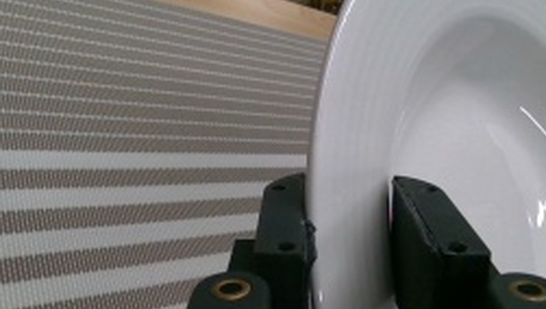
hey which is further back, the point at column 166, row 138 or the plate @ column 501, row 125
The point at column 166, row 138
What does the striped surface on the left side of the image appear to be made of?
It appears to be made of a woven material, such as textile or synthetic fibre.
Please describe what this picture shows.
A black two-fingered gripper holds the rim of a glossy white dish above a grey and white striped woven mat, with a strip of light wood-coloured surface visible beyond the mat.
